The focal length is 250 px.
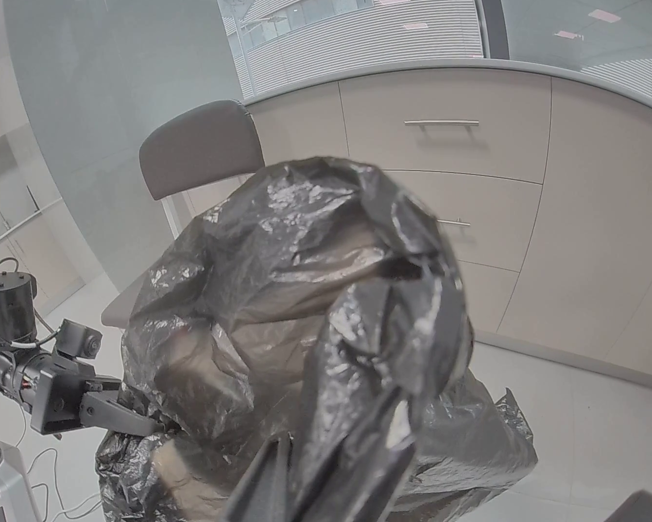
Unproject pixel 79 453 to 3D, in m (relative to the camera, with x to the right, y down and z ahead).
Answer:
(-0.881, 0.668, 0.465)

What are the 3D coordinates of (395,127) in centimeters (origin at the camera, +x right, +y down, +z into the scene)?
(16.2, -30.3, 54.7)

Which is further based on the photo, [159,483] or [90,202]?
[90,202]

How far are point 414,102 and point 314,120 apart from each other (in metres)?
0.25

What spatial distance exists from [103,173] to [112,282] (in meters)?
0.42

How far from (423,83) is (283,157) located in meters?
0.42

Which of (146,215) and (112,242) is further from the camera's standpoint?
(146,215)

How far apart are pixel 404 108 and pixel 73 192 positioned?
1.03m

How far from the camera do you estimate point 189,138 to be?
0.58 meters

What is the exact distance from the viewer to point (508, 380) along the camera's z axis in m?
0.65

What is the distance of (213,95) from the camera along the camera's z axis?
108.0 centimetres

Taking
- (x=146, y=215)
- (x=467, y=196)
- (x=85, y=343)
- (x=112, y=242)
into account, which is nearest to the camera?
(x=85, y=343)

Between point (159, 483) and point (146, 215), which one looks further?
point (146, 215)

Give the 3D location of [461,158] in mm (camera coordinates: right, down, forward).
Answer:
(297, -227, 515)

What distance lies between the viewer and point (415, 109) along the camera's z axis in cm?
50.7

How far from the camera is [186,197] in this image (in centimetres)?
101.8

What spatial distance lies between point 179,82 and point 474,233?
50.32 inches

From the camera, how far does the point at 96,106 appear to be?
2.040 feet

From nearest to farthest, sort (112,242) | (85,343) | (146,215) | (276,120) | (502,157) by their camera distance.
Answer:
(85,343) < (502,157) < (276,120) < (112,242) < (146,215)

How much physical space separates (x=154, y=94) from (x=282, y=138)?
68.8cm

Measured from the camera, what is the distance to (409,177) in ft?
1.96

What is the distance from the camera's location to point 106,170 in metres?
0.70

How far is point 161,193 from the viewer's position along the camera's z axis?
2.177 ft
